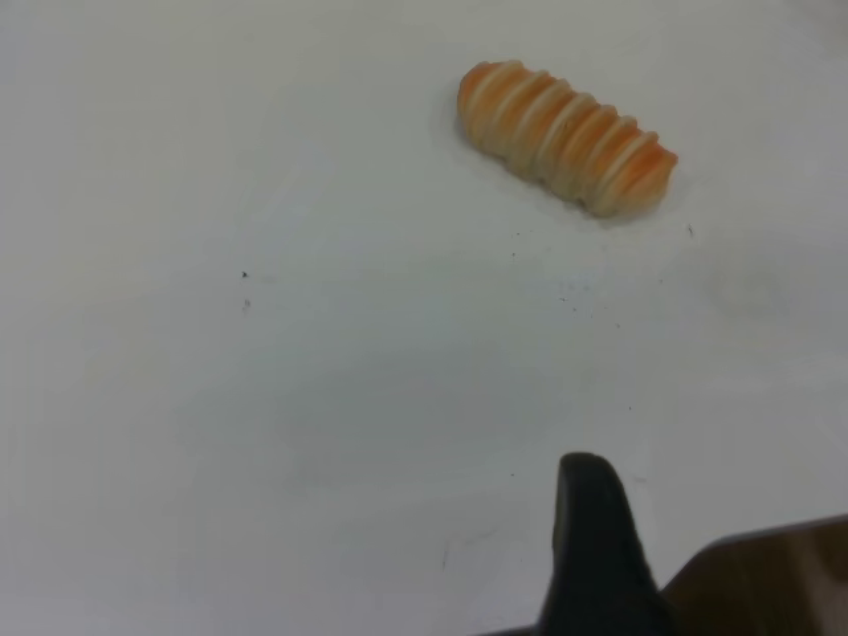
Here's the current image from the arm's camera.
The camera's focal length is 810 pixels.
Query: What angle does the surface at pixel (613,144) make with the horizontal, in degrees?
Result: 5°
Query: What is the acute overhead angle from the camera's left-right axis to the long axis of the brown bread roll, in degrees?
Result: 40°
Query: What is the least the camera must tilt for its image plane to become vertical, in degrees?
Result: 63°
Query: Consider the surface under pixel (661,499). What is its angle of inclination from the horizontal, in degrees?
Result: 0°
